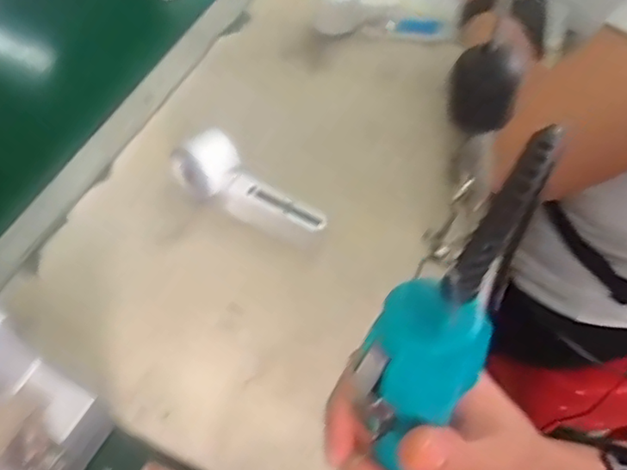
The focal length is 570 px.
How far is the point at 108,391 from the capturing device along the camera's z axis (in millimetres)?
433

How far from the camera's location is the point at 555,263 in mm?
681

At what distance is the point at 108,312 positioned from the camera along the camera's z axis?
48.4cm

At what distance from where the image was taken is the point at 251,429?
43.6 cm

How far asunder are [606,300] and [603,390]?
181mm

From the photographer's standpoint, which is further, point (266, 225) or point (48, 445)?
point (266, 225)

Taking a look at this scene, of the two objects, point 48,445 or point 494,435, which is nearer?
point 494,435

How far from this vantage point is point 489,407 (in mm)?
282

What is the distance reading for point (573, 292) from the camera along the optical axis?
2.232ft

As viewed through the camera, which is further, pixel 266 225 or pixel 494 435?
pixel 266 225

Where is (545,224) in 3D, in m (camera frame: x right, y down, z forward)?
(0.244, -0.008, 0.674)

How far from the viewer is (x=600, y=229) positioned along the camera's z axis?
0.629 meters

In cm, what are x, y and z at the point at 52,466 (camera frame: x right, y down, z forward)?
(-17.4, 15.5, 34.4)

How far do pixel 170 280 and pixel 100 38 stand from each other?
3.841 ft

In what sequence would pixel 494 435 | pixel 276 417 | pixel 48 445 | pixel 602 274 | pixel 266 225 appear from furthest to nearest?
1. pixel 602 274
2. pixel 266 225
3. pixel 276 417
4. pixel 48 445
5. pixel 494 435

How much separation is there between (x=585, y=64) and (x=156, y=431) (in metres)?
0.433

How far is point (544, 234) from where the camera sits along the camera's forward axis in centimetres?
67.7

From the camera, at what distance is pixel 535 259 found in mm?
687

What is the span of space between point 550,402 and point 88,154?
687mm

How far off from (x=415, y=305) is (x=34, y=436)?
0.894 ft

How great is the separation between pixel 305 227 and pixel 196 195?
12.2 cm

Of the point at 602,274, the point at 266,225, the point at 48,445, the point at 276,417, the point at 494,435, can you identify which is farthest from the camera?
the point at 602,274

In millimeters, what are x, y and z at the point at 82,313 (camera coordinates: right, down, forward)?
(-209, 71, 477)
